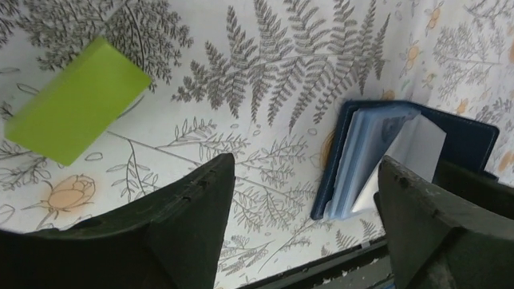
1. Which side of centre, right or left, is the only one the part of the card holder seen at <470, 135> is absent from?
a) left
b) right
a
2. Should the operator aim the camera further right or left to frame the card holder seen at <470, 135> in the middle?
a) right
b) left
a
